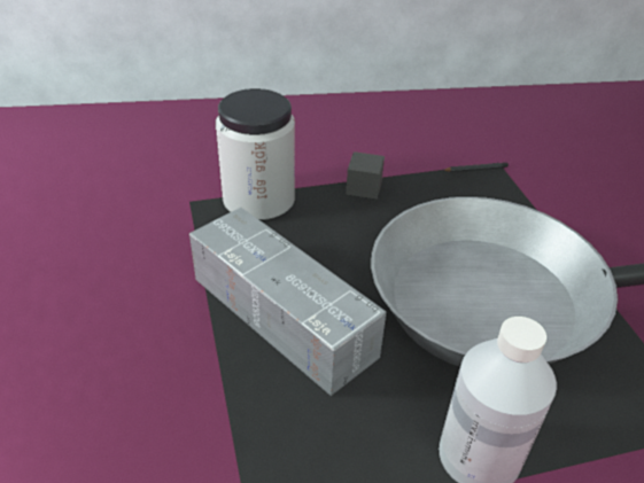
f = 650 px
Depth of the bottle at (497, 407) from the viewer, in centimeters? About 44.3 cm.
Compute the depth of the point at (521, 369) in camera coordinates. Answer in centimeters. About 43.8 cm.
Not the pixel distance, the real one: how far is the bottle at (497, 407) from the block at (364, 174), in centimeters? About 39.9 cm.
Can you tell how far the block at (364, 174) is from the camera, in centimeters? About 78.4 cm.
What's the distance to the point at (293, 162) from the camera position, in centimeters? About 74.7 cm.
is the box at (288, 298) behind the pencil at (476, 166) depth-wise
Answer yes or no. No.
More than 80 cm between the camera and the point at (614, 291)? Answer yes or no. No.
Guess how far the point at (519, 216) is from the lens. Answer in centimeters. About 72.8 cm.
